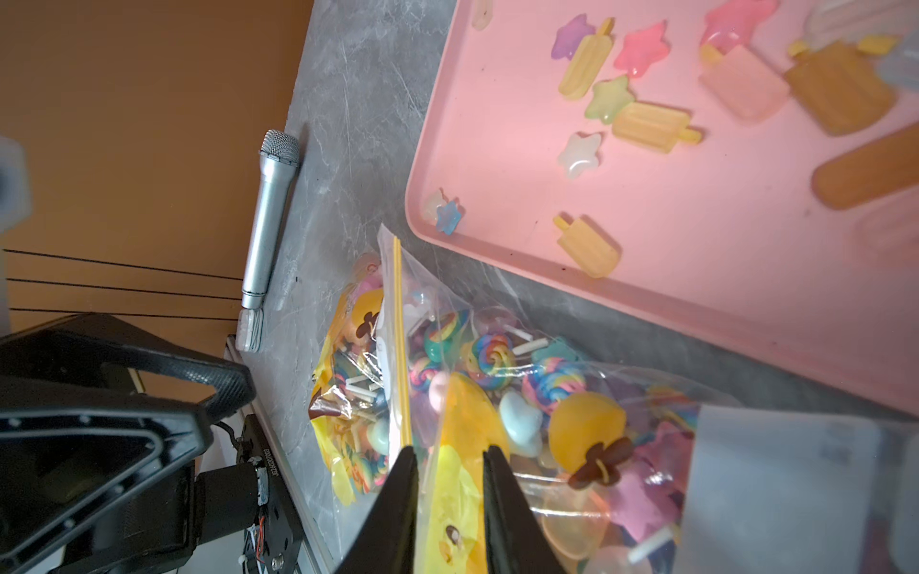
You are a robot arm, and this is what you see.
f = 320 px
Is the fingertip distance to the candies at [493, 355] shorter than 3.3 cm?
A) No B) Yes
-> A
